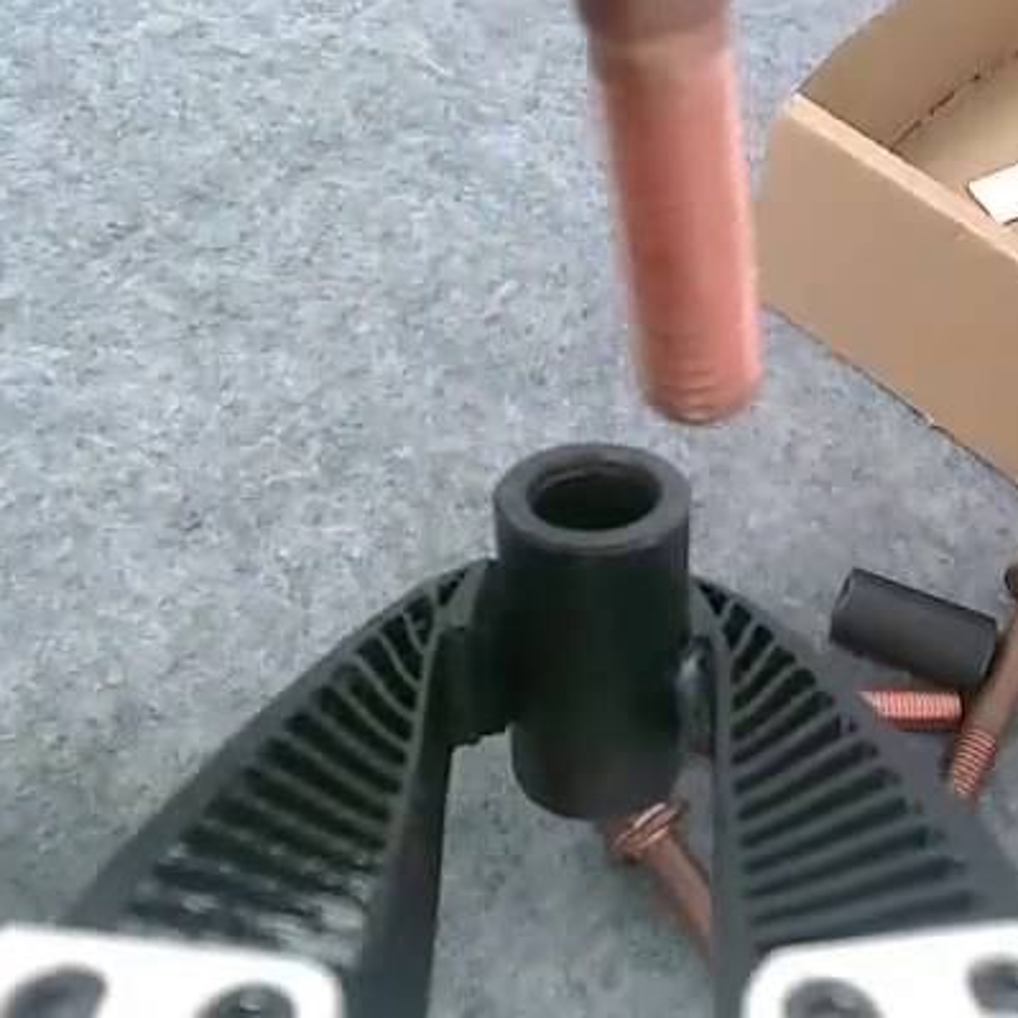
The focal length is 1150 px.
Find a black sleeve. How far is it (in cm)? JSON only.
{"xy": [588, 616], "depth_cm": 11.6}
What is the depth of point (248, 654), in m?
0.260
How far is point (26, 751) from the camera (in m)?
0.245
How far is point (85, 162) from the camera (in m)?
0.341
